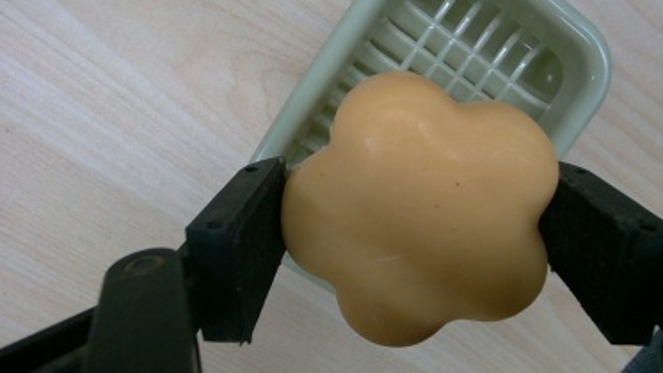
I'm wondering whether the flower-shaped yellow soap located at (416, 199) is less wide than 120 mm.
Yes
Depth estimate for the pale green slatted soap dish located at (454, 18), please. Reply in plain English.
Relative to the camera, the pale green slatted soap dish located at (454, 18) sits at a depth of 139 mm.
What depth would a depth sensor at the camera report for the flower-shaped yellow soap located at (416, 199)? Reply in plain English.
In camera coordinates, the flower-shaped yellow soap located at (416, 199) has a depth of 69 mm.
